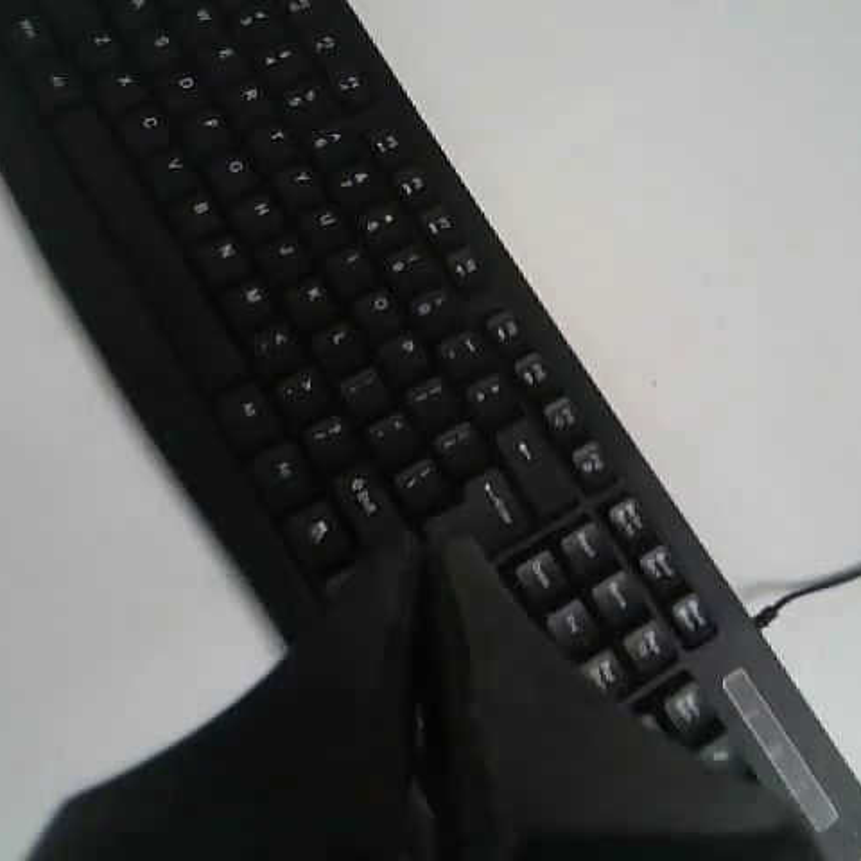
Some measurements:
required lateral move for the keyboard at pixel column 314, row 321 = Left
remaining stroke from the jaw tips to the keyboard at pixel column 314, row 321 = 0.198 meters
